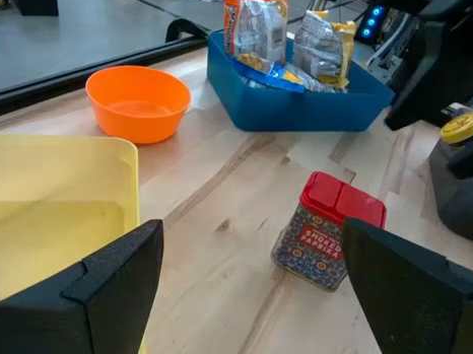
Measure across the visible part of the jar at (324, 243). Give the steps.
True span: about 9.1 cm
Edges: (306, 279), (353, 187)
Span in pixels = sqrt((353 - 306)^2 + (279 - 187)^2) = 103 px
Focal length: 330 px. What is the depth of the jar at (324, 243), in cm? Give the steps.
Distance = focal length * true span / span in pixels = 330 * 9.1 / 103 = 29.2 cm
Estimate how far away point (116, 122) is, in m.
0.350
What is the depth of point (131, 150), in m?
0.267
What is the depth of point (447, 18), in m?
0.226
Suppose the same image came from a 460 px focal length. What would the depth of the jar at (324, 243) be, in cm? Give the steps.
Distance = focal length * true span / span in pixels = 460 * 9.1 / 103 = 40.6 cm
